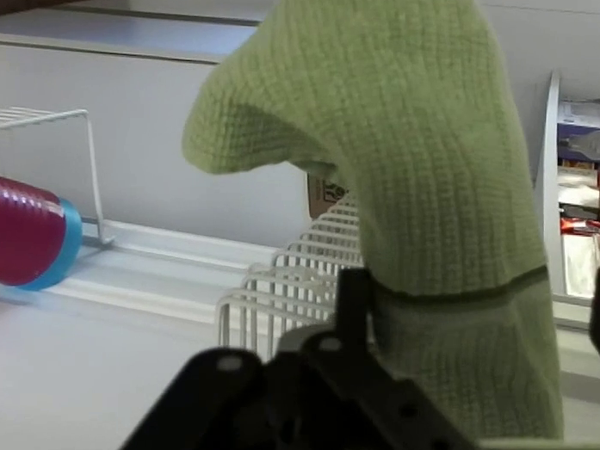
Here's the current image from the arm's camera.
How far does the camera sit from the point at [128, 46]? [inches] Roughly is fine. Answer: 47in
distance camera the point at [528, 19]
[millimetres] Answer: 1458mm
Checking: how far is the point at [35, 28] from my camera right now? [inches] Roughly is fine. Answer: 51in
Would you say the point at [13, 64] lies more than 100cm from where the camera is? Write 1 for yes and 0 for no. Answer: 1
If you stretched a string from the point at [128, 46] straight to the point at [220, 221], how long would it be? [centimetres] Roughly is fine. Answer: 36cm
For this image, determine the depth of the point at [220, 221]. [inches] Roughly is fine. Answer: 50in
